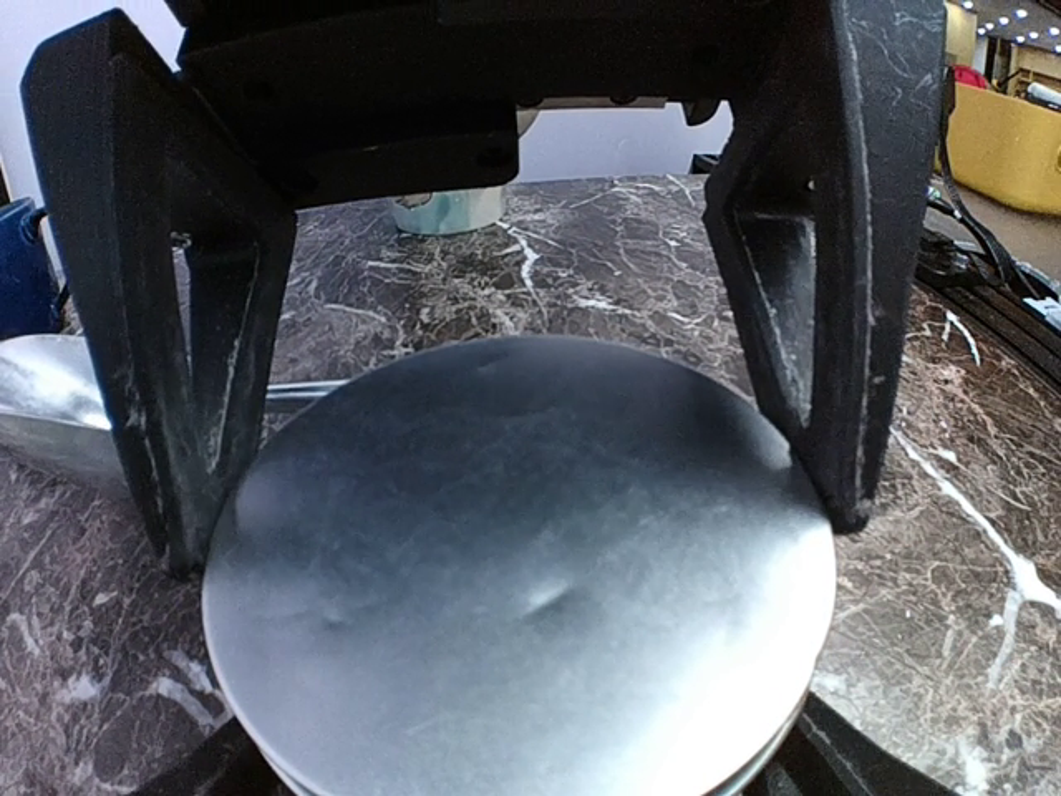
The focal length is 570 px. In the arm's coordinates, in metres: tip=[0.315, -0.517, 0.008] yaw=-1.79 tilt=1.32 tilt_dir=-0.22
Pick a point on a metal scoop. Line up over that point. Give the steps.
Metal scoop: pixel (53, 415)
Where the gripper would land: (531, 701)
Gap right in the picture ≈ -0.125 m
Gap up in the picture ≈ 0.050 m
Picture right, in the arm's axes = (cos(yaw), sin(yaw)) = (cos(-1.79), sin(-1.79)) = (-0.217, -0.976)
Picture up, in the arm's axes = (-sin(yaw), cos(yaw)) = (0.976, -0.217)
Move = gap right × picture right + gap up × picture up = -0.125 × (-0.217, -0.976) + 0.050 × (0.976, -0.217) = (0.076, 0.111) m
Target = tip + move = (0.315, -0.517) + (0.076, 0.111) = (0.391, -0.406) m
Distance to move = √(0.076² + 0.111²) = 0.135 m
Lined up to begin with (within 0.02 m)? 0.135 ≥ 0.02, so no
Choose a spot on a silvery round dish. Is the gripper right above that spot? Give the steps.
Silvery round dish: pixel (528, 564)
Where the gripper would land: (531, 701)
Gap right in the picture ≈ 0.000 m
Gap up in the picture ≈ -0.002 m
Picture right, in the arm's axes = (cos(yaw), sin(yaw)) = (cos(-1.79), sin(-1.79)) = (-0.217, -0.976)
Picture up, in the arm's axes = (-sin(yaw), cos(yaw)) = (0.976, -0.217)
Move = gap right × picture right + gap up × picture up = 0.000 × (-0.217, -0.976) + (-0.002) × (0.976, -0.217) = (-0.002, 0.000) m
Target = tip + move = (0.315, -0.517) + (-0.002, 0.000) = (0.313, -0.517) m
Distance to move = √((-0.002)² + 0.000²) = 0.002 m
Lined up (within 0.02 m)? 0.002 < 0.02, so yes
